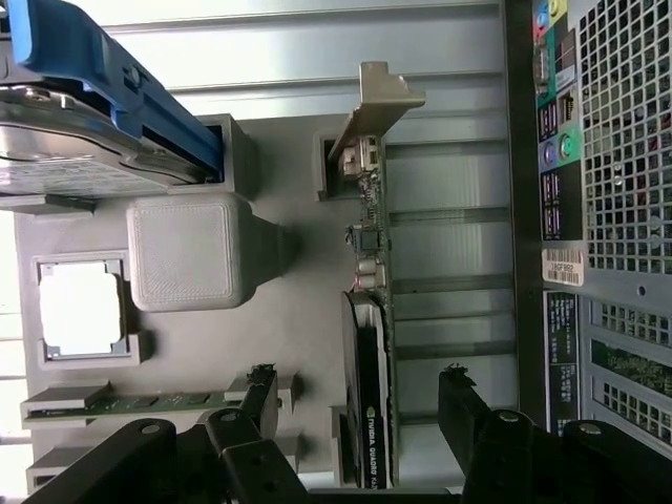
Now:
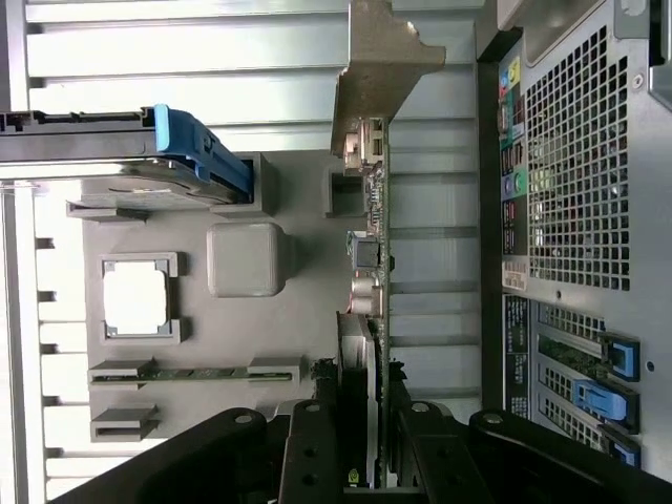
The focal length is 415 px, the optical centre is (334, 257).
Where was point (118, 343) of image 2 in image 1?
[62, 367]
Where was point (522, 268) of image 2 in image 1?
[575, 256]
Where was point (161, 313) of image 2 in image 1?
[114, 327]
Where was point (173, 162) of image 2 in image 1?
[67, 97]
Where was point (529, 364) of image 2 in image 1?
[579, 378]
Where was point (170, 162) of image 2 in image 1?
[62, 97]
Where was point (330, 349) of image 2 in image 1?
[328, 364]
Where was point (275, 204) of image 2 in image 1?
[255, 185]
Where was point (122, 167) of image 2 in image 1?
out of view
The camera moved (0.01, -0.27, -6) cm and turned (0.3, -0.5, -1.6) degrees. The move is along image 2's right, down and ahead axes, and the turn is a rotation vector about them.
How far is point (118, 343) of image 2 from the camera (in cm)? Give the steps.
Same point in image 1: (62, 367)
Lens distortion: small
Without the rotation = (62, 367) rotated by (-0.3, 0.5, 1.6) degrees = (64, 361)
Parallax in x = 64 - 118 = -54 px
Pixels from centre = 64 - 334 = -270 px
Depth = (focal length * move right - pixels from centre * move ahead) / parallax = (415 * 0.01 - (-270) * (-6)) / (-54) = (4.15 - 1620) / (-54) = -1615.85 / (-54) = 29.9 cm
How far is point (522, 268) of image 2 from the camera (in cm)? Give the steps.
Same point in image 1: (575, 256)
Lens distortion: small
Without the rotation = (575, 256) rotated by (-0.3, 0.5, 1.6) degrees = (580, 265)
Parallax in x = 580 - 522 = 58 px
Pixels from centre = 580 - 334 = 246 px
Depth = (focal length * move right - pixels from centre * move ahead) / parallax = (415 * 0.01 - 246 * (-6)) / 58 = (4.15 - (-1476)) / 58 = 1480.15 / 58 = 25.5 cm
